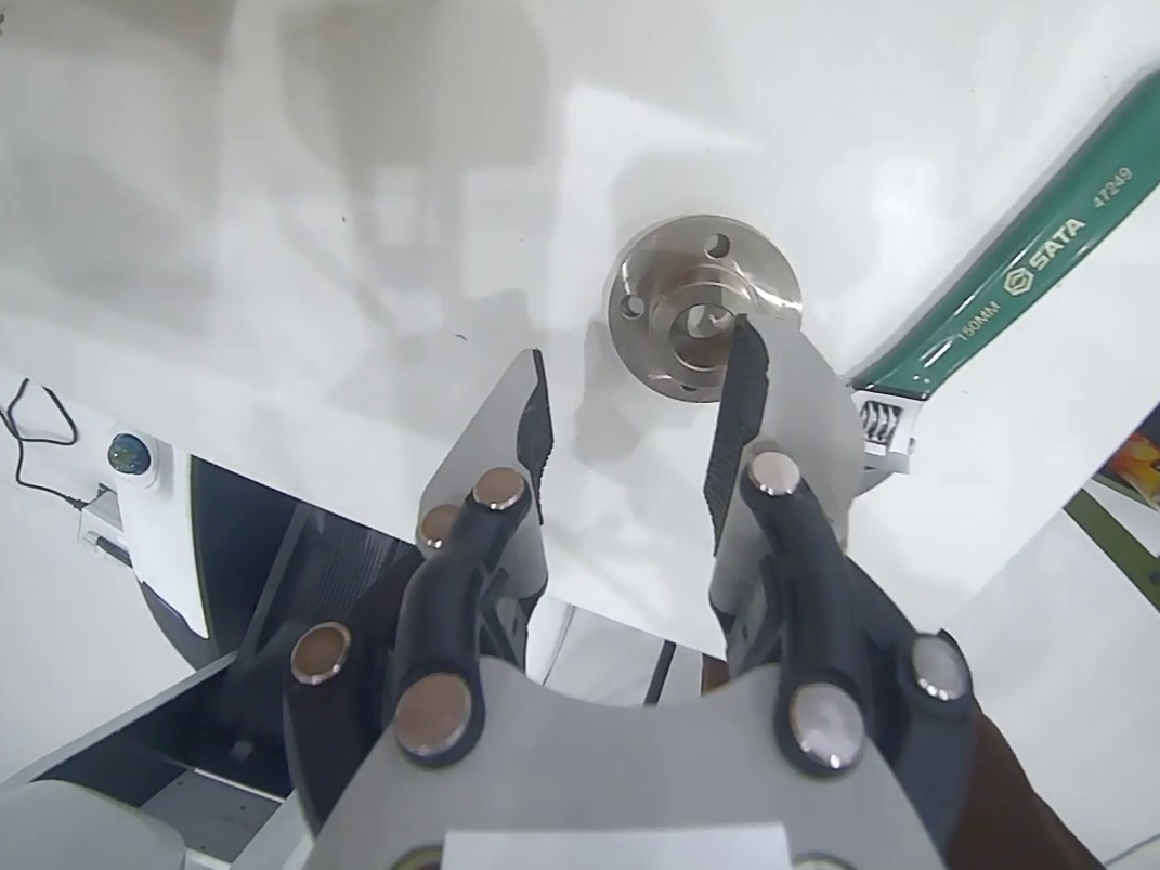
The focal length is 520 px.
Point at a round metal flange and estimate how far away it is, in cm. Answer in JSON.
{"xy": [707, 302], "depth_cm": 14.6}
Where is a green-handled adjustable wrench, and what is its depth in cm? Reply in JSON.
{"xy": [1042, 263], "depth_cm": 13.1}
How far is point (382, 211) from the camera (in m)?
0.156
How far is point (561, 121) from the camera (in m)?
0.140
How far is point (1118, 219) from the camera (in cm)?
12.5
